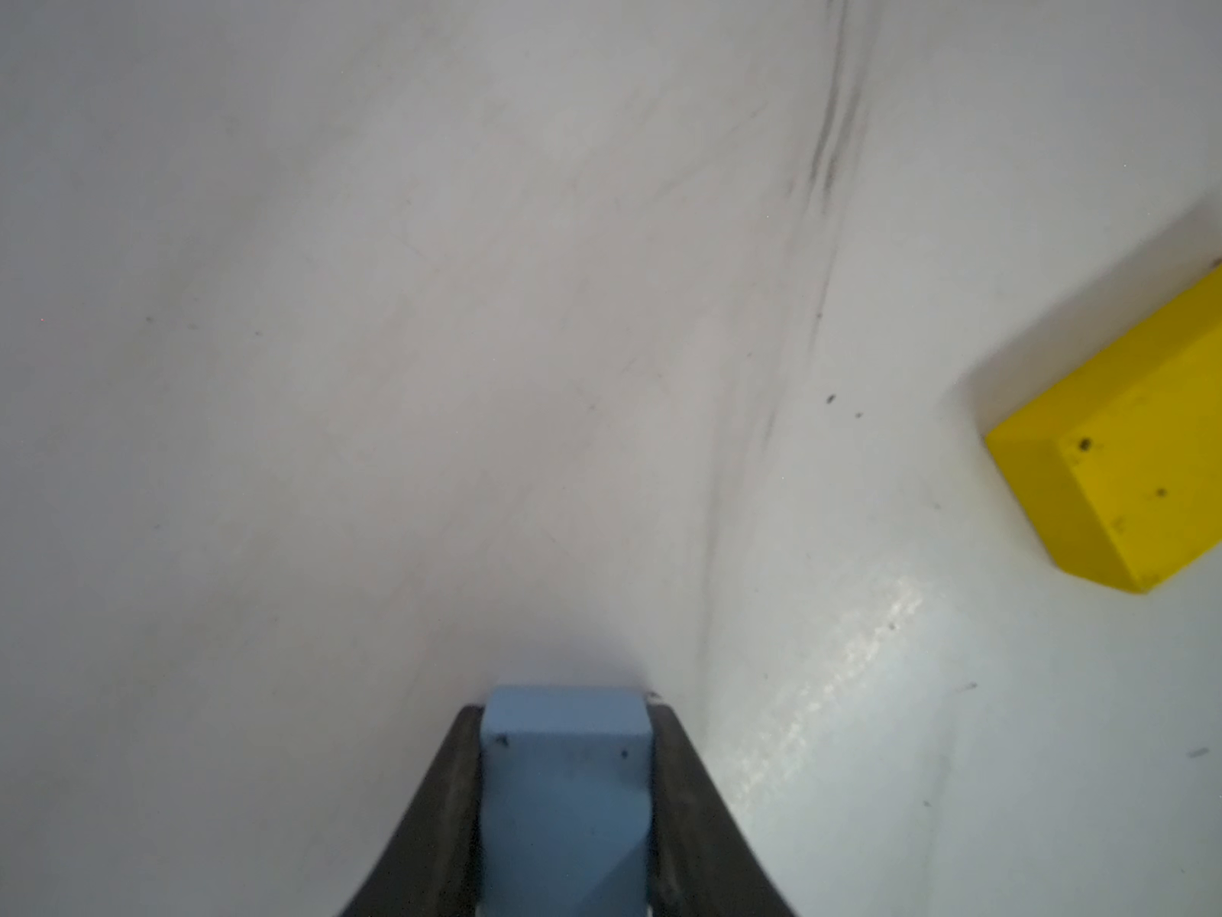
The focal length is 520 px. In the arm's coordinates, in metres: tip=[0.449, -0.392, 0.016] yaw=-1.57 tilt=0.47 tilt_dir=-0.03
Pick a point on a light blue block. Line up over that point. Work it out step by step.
Light blue block: pixel (567, 802)
Where the gripper would land: (567, 738)
Error right in the picture ≈ 0.000 m
Error up in the picture ≈ -0.002 m
Picture right, in the arm's axes = (cos(yaw), sin(yaw)) = (cos(-1.57), sin(-1.57)) = (0.001, -1.000)
Picture up, in the arm's axes = (-sin(yaw), cos(yaw)) = (1.000, 0.001)
Move = error right × picture right + error up × picture up = 0.000 × (0.001, -1.000) + (-0.002) × (1.000, 0.001) = (-0.002, 0.000) m
New position = tip + move = (0.449, -0.392) + (-0.002, 0.000) = (0.447, -0.392) m
Length of the move = √((-0.002)² + 0.000²) = 0.002 m
Already lined up (within 0.02 m)? 0.002 < 0.02, so yes
